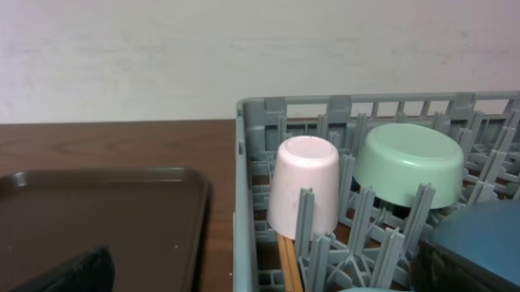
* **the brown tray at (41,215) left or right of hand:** left
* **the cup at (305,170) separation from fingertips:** 17.5 centimeters
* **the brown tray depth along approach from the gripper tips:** 23.1 centimeters
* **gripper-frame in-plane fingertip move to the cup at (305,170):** right 4.0 centimeters, down 4.8 centimeters
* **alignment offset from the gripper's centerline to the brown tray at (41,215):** left 26.3 centimeters, down 14.4 centimeters
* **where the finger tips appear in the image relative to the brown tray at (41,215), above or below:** below
